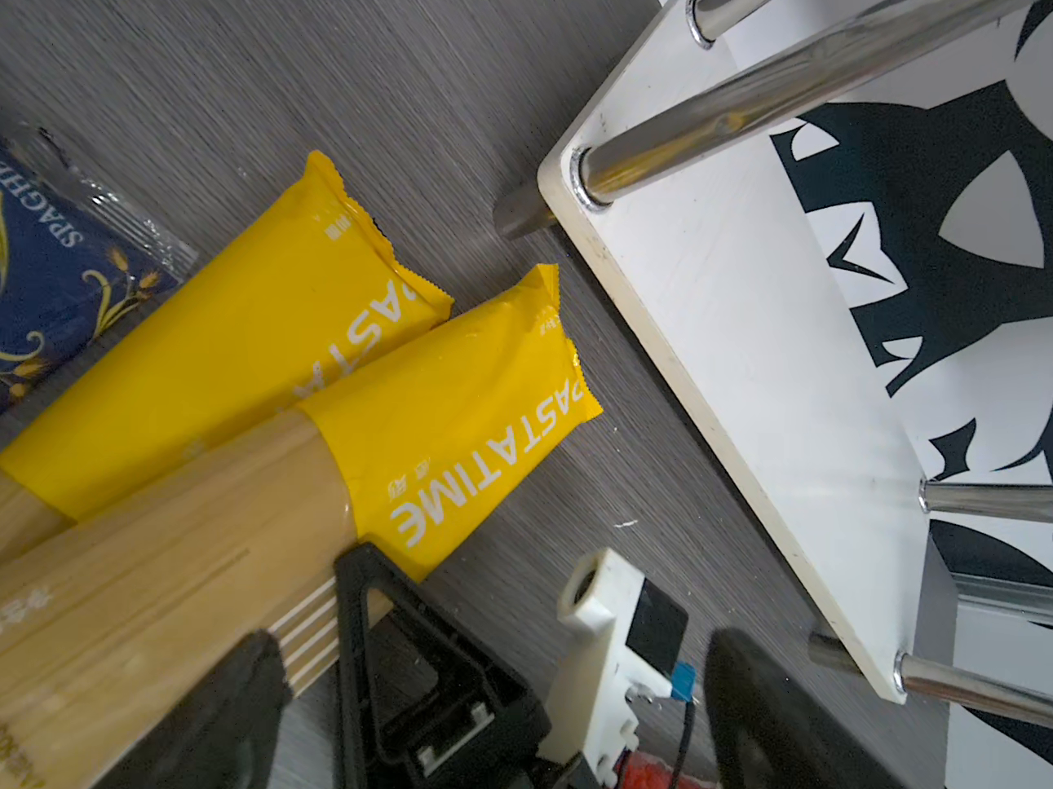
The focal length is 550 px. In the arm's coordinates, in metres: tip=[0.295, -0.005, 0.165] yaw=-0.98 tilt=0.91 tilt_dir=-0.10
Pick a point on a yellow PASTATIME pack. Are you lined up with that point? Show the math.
Yellow PASTATIME pack: at (456, 412)
Going straight down, the gripper lands at: (242, 558)
Offset right in the picture ≈ 0.073 m
Offset up in the picture ≈ 0.052 m
Picture right, in the arm's axes = (cos(yaw), sin(yaw)) = (cos(-0.98), sin(-0.98)) = (0.557, -0.830)
Picture up, in the arm's axes = (-sin(yaw), cos(yaw)) = (0.830, 0.557)
Move = offset right × picture right + offset up × picture up = 0.073 × (0.557, -0.830) + 0.052 × (0.830, 0.557) = (0.084, -0.032) m
Goal = tip + move = (0.295, -0.005) + (0.084, -0.032) = (0.379, -0.037) m
Length of the move = √(0.084² + (-0.032)²) = 0.090 m
Lined up (within 0.02 m)? 0.090 ≥ 0.02, so no
